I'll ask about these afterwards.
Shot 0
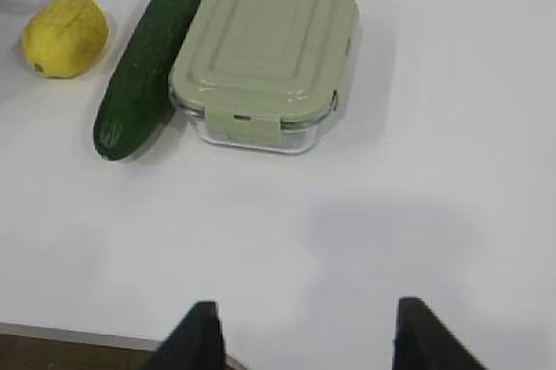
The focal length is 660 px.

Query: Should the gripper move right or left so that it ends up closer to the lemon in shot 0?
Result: left
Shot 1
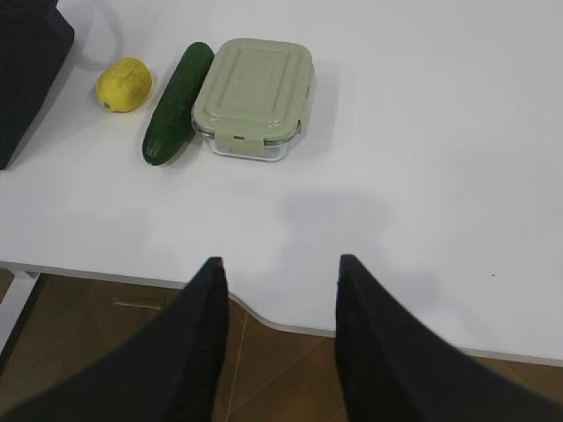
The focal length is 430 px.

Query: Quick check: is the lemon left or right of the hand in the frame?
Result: left
